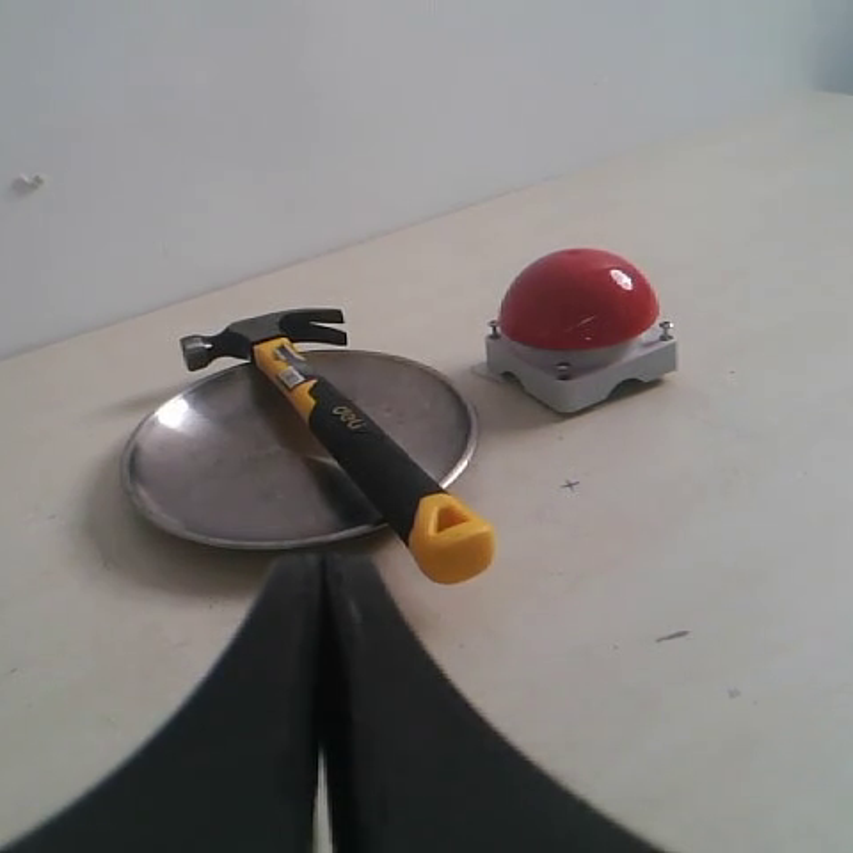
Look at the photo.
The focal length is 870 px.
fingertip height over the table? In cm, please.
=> 20.0
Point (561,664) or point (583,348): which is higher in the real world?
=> point (583,348)
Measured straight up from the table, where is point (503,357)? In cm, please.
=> 1.7
